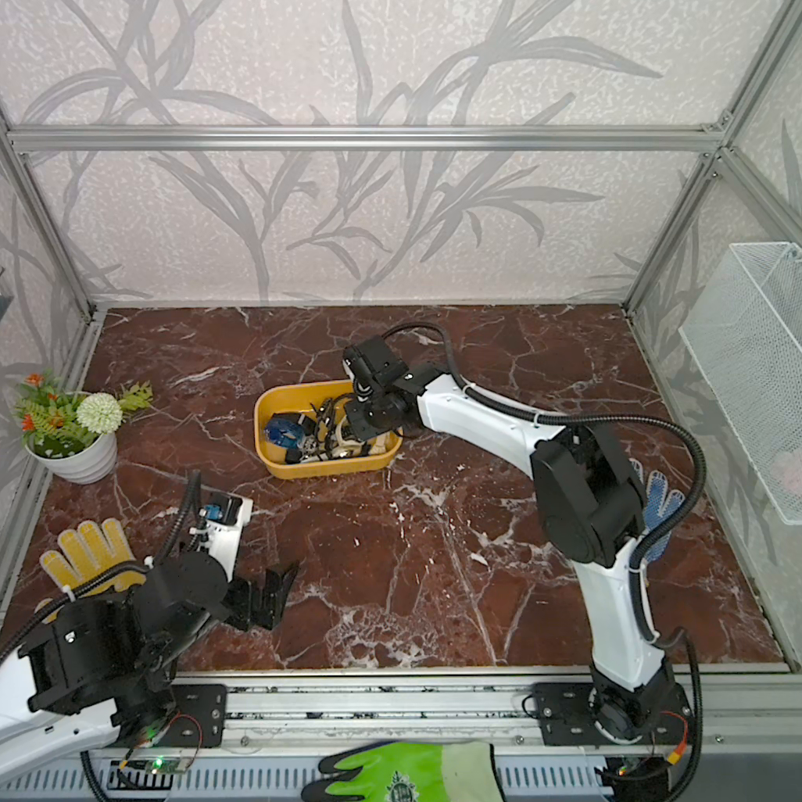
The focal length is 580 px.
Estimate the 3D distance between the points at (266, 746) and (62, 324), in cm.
87.7
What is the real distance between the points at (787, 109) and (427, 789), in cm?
106.5
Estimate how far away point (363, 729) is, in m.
0.744
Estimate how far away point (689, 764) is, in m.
0.708
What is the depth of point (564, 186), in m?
1.065
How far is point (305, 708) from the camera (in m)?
0.767
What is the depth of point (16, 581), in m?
0.869
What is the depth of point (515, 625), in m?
0.825
